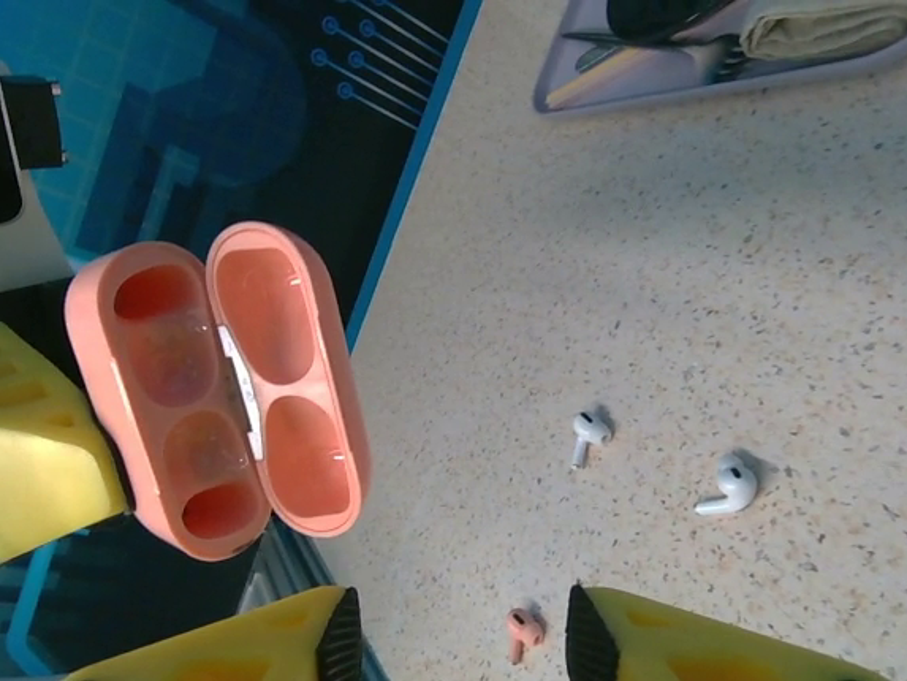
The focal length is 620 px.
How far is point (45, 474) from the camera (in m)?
0.118
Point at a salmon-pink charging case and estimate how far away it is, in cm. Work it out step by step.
Position in the image: (219, 379)
Opposite edges: (100, 419), (349, 364)
Size in pixels = sqrt((349 - 100)**2 + (419 - 364)**2) = 255 px
Actual size ~ 4.9 cm
Distance = focal length * actual size / size in pixels = 620 * 4.9 / 255 = 11.9 cm
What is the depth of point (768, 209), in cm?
29.7
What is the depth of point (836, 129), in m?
0.278
